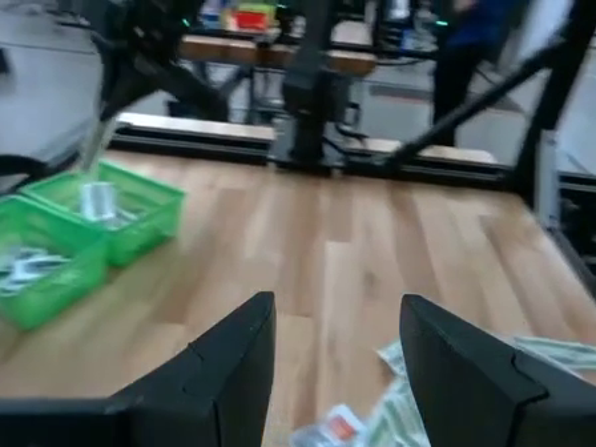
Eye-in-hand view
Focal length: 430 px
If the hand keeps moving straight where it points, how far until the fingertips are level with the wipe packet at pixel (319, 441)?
~6.3 inches

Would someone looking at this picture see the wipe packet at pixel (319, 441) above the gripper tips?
no

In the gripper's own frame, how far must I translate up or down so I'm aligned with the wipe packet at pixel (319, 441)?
down by 7.8 inches

